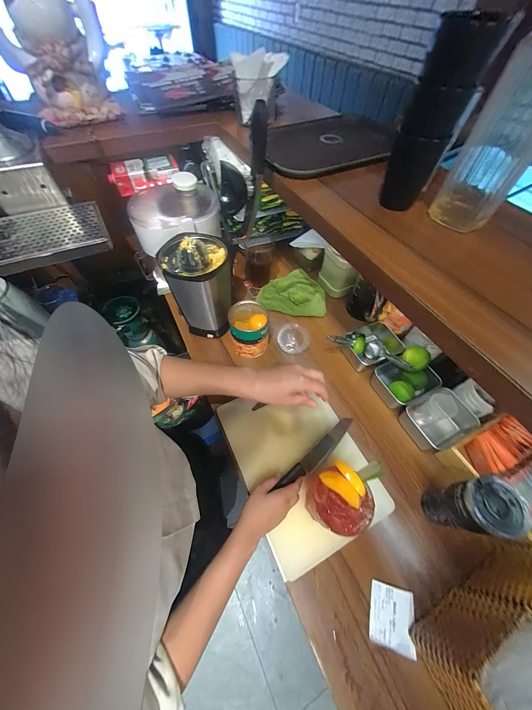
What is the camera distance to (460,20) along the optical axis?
0.935 feet

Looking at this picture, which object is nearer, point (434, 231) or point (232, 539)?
point (232, 539)

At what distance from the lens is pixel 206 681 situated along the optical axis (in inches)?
34.09

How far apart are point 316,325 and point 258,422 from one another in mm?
335

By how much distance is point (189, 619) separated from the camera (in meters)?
0.327

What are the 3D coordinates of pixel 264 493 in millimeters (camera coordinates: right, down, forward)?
(-3, 243, 431)

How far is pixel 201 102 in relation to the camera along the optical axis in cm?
69.8

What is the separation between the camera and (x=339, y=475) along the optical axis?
14.08 inches

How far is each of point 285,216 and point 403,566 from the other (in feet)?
3.143

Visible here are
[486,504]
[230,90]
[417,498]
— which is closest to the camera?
[486,504]

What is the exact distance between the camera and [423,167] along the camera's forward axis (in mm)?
389

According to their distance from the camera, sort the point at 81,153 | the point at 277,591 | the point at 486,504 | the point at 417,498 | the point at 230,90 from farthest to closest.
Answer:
the point at 277,591 → the point at 230,90 → the point at 81,153 → the point at 417,498 → the point at 486,504

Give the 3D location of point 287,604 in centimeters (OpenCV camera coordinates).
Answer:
(8.7, 98.9, 97.6)

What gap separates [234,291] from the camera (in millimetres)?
824

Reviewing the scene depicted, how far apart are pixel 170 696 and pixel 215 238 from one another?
0.742 meters

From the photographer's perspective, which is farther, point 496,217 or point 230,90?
point 230,90

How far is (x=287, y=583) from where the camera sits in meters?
0.423

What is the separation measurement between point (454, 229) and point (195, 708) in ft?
5.141

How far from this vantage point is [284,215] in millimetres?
839

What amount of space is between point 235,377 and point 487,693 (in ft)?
1.496

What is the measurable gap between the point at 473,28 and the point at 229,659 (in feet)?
5.396

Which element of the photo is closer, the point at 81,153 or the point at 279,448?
the point at 279,448

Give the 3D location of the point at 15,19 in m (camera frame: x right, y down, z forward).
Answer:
(-0.549, -0.736, 0.539)
